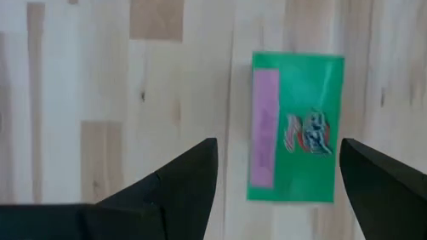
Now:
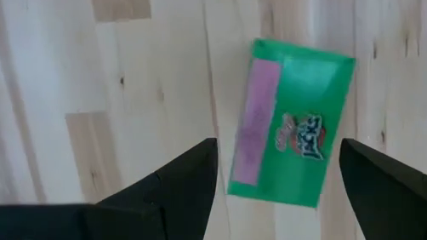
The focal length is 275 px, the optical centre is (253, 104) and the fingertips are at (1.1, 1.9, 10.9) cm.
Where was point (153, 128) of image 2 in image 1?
[165, 145]
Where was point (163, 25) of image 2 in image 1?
[191, 50]
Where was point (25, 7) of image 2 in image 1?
[65, 16]
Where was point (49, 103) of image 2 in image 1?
[68, 108]
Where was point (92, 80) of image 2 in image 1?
[114, 91]
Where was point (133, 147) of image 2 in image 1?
[141, 160]
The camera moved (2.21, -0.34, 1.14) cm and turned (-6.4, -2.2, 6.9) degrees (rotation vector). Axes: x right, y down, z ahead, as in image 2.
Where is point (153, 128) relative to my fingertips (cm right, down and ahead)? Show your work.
Match in image 1: (165, 145)
Lens distortion: small
Without the rotation = (165, 145) rotated by (6.4, 2.2, -6.9) degrees = (181, 123)
Parallax in x = 181 - 153 = 28 px
Pixels from centre = 181 - 253 = -72 px
Depth = (focal length × move right - pixels from centre × move ahead) / parallax = (275 × 2.21 - (-72) × 1.14) / 28 = (607.75 - (-82.08)) / 28 = 689.83 / 28 = 24.6 cm
Right of the camera = (x - centre x) × depth / focal length = (153 - 253) × 24.6 / 275 = -8.9 cm
Down from the camera = (y - centre y) × depth / focal length = (128 - 104) × 24.6 / 275 = 2.1 cm
From the fingertips = (right, down, depth) - fingertips = (-8.9, 2.1, 24.6) - (1.1, 1.9, 10.9) = (-10.0, 0.2, 13.7) cm
Between the fingers? no
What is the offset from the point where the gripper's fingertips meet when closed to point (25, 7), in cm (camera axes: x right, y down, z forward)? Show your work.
Match in image 1: (65, 16)
Lens distortion: small
Without the rotation = (65, 16) rotated by (6.4, 2.2, -6.9) degrees = (62, 7)
Parallax in x = 62 - 25 = 37 px
Pixels from centre = 62 - 253 = -191 px
Depth = (focal length × move right - pixels from centre × move ahead) / parallax = (275 × 2.21 - (-191) × 1.14) / 37 = (607.75 - (-217.74)) / 37 = 825.49 / 37 = 22.3 cm
Right of the camera ≈ -18.8 cm
Down from the camera ≈ -8.0 cm
From the fingertips = (right, down, depth) - fingertips = (-18.8, -8.0, 22.3) - (1.1, 1.9, 10.9) = (-19.9, -9.9, 11.4) cm
Between the fingers? no
